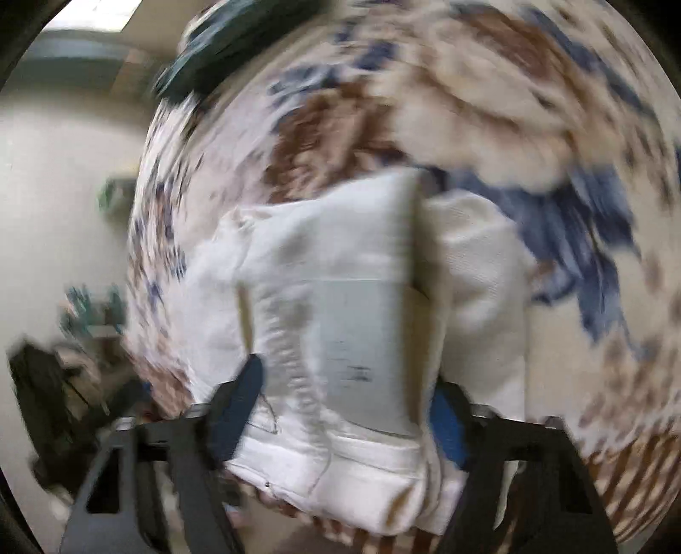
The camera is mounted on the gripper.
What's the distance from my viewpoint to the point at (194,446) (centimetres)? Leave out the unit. 5.6
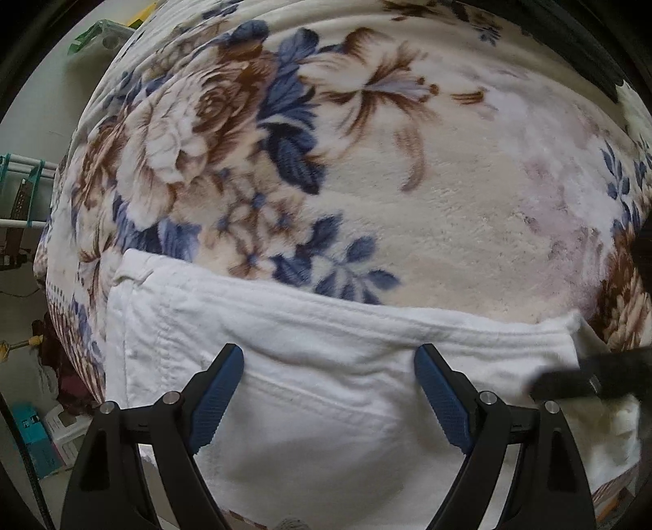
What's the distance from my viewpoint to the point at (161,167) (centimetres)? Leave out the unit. 17.2
